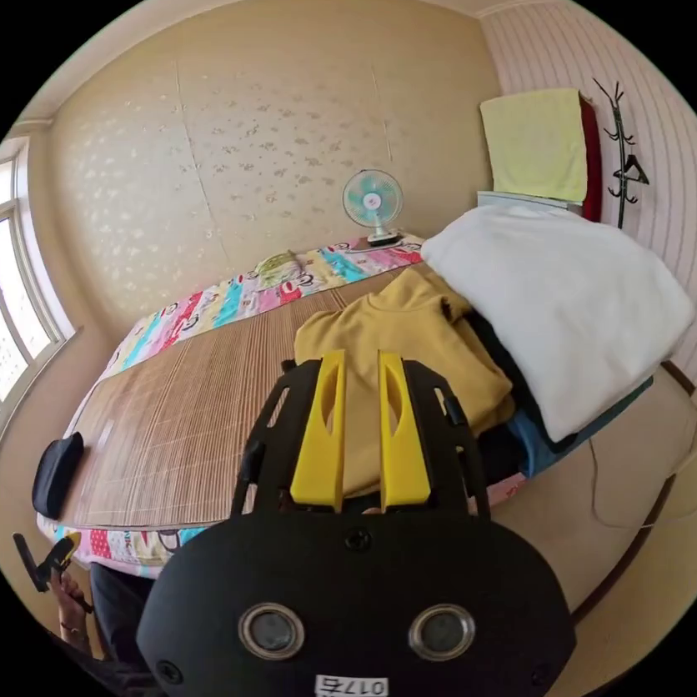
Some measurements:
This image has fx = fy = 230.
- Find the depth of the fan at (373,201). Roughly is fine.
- 136 cm.
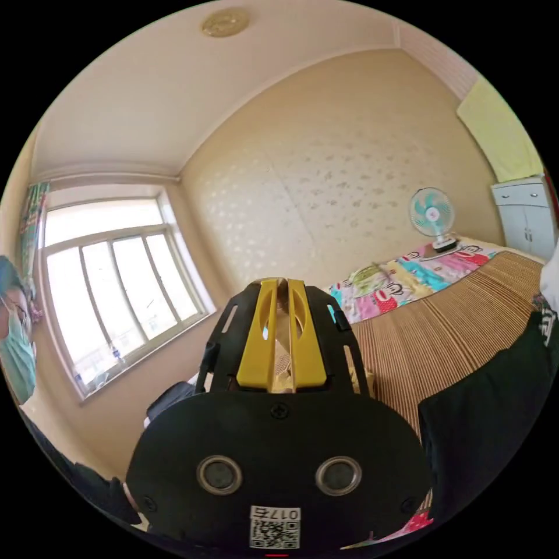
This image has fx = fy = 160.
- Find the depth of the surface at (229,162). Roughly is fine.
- 169 cm.
